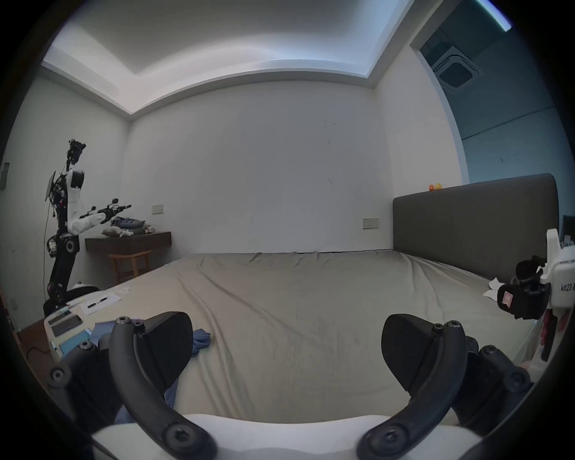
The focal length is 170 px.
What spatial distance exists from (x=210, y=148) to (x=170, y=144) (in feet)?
1.807

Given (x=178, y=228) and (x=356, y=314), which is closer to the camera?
(x=356, y=314)

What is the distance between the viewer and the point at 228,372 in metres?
0.274

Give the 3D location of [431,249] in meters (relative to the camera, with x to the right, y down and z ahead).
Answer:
(1.037, 0.135, 0.937)

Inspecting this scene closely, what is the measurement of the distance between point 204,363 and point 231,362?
68 millimetres

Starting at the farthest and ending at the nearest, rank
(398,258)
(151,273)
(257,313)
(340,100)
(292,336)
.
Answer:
(340,100) → (398,258) → (151,273) → (257,313) → (292,336)

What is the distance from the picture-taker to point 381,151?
4.805 feet

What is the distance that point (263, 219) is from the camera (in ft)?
4.984

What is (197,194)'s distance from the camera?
1.497 metres

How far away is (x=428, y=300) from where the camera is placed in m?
0.483

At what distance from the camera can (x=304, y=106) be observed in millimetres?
1435

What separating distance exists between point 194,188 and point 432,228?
2.069 metres

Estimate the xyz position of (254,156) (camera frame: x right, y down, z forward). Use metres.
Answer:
(-0.311, -0.694, 1.475)

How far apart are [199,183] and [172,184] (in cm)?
34.6

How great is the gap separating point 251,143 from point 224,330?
5.052ft

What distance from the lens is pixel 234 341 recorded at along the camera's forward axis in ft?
1.269

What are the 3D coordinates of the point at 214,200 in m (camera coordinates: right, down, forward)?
(-0.689, -0.291, 1.503)

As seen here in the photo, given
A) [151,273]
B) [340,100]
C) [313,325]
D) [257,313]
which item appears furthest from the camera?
[340,100]

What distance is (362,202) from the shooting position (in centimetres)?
150.6

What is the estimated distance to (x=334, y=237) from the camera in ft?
5.023

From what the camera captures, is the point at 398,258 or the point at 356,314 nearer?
the point at 356,314

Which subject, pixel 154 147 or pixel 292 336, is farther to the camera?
pixel 154 147

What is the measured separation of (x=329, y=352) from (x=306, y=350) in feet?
0.193
